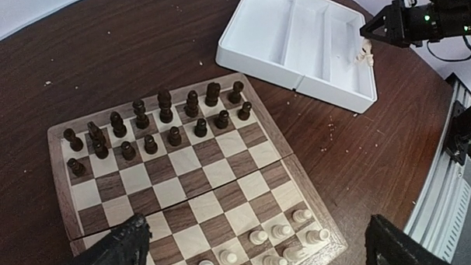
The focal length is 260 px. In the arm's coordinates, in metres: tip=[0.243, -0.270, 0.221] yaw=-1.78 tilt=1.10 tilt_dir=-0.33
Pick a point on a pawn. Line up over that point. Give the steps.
Pawn: at (75, 141)
Where the gripper would land: (215, 255)
Gap right in the picture ≈ -0.173 m
Gap up in the picture ≈ 0.093 m
Picture right, in the arm's axes = (cos(yaw), sin(yaw)) = (cos(-1.78), sin(-1.78)) = (-0.208, -0.978)
Picture up, in the arm's axes = (-sin(yaw), cos(yaw)) = (0.978, -0.208)
Move = gap right × picture right + gap up × picture up = -0.173 × (-0.208, -0.978) + 0.093 × (0.978, -0.208) = (0.127, 0.150) m
New position = tip + move = (0.243, -0.270) + (0.127, 0.150) = (0.370, -0.120) m
Length of the move = √(0.127² + 0.150²) = 0.197 m
Lined up already (within 0.02 m)? 0.197 ≥ 0.02, so no
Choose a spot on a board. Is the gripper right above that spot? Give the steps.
Board: at (194, 188)
Where the gripper would land: (215, 255)
Gap right in the picture ≈ -0.028 m
Gap up in the picture ≈ 0.072 m
Picture right, in the arm's axes = (cos(yaw), sin(yaw)) = (cos(-1.78), sin(-1.78)) = (-0.208, -0.978)
Picture up, in the arm's axes = (-sin(yaw), cos(yaw)) = (0.978, -0.208)
Move = gap right × picture right + gap up × picture up = -0.028 × (-0.208, -0.978) + 0.072 × (0.978, -0.208) = (0.076, 0.012) m
New position = tip + move = (0.243, -0.270) + (0.076, 0.012) = (0.319, -0.258) m
Length of the move = √(0.076² + 0.012²) = 0.077 m
Lined up (within 0.02 m)? 0.077 ≥ 0.02, so no
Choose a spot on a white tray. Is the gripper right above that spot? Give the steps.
White tray: at (291, 38)
Where the gripper would land: (215, 255)
Gap right in the picture ≈ 0.113 m
Gap up in the picture ≈ 0.380 m
Picture right, in the arm's axes = (cos(yaw), sin(yaw)) = (cos(-1.78), sin(-1.78)) = (-0.208, -0.978)
Picture up, in the arm's axes = (-sin(yaw), cos(yaw)) = (0.978, -0.208)
Move = gap right × picture right + gap up × picture up = 0.113 × (-0.208, -0.978) + 0.380 × (0.978, -0.208) = (0.348, -0.190) m
New position = tip + move = (0.243, -0.270) + (0.348, -0.190) = (0.591, -0.460) m
Length of the move = √(0.348² + (-0.190)²) = 0.396 m
Lined up (within 0.02 m)? 0.396 ≥ 0.02, so no
